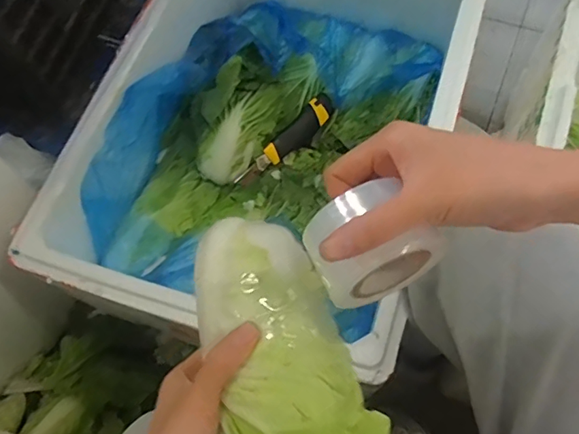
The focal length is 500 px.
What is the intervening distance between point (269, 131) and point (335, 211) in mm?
508

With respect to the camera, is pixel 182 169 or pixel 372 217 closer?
pixel 372 217

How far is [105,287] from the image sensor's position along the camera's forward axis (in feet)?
1.793

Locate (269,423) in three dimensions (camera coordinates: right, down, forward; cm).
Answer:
(-1.0, 10.6, 26.0)

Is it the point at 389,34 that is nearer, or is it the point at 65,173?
the point at 65,173

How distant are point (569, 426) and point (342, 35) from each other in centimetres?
62.6

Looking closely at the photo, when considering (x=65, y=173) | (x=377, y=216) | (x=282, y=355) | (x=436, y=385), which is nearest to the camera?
(x=377, y=216)

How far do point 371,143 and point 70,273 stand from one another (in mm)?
421

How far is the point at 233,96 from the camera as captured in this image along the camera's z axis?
749 mm

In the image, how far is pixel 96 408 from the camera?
0.691 metres

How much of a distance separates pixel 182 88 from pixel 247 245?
1.602ft

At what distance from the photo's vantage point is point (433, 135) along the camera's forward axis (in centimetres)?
24.7

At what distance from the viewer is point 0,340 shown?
2.259 ft

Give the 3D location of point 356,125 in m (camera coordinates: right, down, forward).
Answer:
(0.104, -0.141, 0.778)

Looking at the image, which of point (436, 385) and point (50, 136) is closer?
point (436, 385)

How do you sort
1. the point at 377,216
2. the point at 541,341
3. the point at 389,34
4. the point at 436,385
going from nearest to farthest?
the point at 377,216
the point at 541,341
the point at 436,385
the point at 389,34

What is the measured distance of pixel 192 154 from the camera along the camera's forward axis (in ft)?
2.505

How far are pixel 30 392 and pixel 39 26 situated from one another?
53.2cm

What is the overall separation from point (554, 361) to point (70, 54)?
0.815m

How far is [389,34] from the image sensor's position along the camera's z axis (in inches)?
31.64

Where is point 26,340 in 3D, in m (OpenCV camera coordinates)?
(-0.384, 0.181, 0.744)

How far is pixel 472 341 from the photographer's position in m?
0.409

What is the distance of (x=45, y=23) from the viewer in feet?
2.512
